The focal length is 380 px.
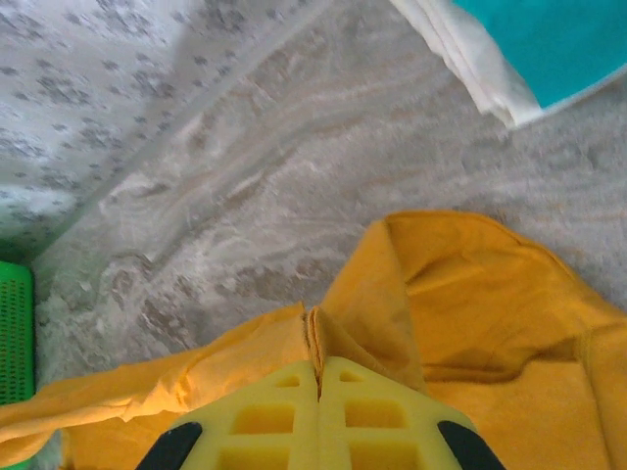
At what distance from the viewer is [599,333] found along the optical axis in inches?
7.43

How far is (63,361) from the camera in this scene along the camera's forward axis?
541mm

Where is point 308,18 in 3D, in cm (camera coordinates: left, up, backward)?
(0.6, 19.7, -34.4)

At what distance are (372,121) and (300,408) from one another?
25.3 cm

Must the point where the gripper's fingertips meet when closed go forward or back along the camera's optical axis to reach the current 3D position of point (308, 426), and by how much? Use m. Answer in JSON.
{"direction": "back", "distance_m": 0.030}

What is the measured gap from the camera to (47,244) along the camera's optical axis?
24.26 inches

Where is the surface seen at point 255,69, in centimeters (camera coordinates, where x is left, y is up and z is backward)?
(5.8, 16.2, -37.0)

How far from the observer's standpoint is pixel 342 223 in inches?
11.57

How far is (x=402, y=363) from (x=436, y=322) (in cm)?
10.7

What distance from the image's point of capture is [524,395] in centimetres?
19.9

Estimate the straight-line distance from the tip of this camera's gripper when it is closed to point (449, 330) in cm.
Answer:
16.4

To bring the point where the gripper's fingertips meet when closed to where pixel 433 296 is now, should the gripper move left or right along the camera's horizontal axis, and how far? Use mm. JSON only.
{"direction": "right", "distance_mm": 73}

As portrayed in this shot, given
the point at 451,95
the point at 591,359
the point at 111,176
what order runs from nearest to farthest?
the point at 591,359, the point at 451,95, the point at 111,176

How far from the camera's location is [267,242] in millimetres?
337

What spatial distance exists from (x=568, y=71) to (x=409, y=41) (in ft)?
0.392

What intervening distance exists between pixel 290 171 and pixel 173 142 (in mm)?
184

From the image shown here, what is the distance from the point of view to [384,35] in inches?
11.42

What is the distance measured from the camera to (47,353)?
1.883 ft

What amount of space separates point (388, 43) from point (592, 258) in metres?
0.202

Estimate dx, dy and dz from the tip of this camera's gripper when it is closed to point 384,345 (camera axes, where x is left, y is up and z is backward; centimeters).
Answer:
(-2.6, -0.7, -5.5)

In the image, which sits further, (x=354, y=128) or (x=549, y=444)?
(x=354, y=128)

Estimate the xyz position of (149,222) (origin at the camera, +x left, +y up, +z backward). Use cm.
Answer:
(19.5, 1.5, -44.9)

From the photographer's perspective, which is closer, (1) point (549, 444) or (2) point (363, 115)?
(1) point (549, 444)

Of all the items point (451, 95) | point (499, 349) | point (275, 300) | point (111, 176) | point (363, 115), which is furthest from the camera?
point (111, 176)

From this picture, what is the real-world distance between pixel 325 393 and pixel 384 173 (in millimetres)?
223

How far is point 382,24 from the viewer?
11.49 inches

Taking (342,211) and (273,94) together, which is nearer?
(342,211)
